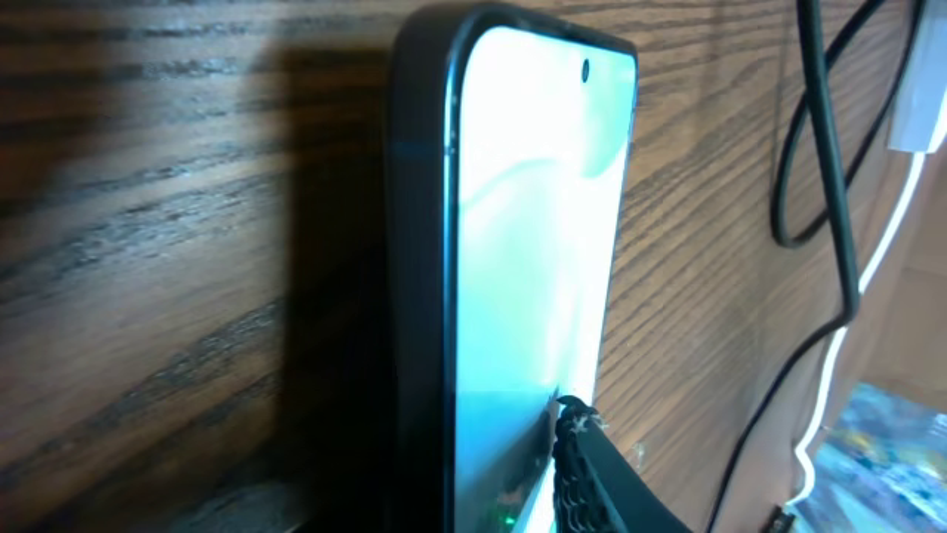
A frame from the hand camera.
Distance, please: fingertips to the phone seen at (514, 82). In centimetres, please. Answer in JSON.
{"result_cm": 6.7}
